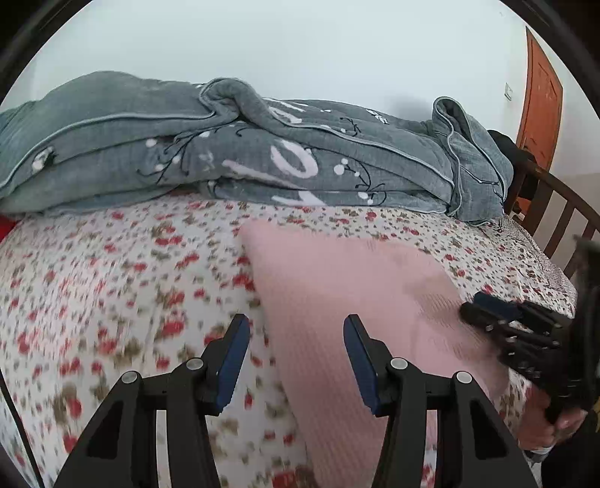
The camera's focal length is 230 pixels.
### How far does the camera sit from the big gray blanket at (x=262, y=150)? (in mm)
360 mm

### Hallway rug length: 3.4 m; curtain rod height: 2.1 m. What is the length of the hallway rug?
The hallway rug is 3.4 m long.

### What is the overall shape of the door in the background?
The door is a tall rectangle.

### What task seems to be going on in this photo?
Folding or spreading a pink cloth

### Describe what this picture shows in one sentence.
Black grippers are positioned around a pink cloth on a bed with a floral sheet, with a folded gray blanket behind it and a wooden door in the background.

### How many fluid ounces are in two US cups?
There are 16 US fluid ounces in two US cups.

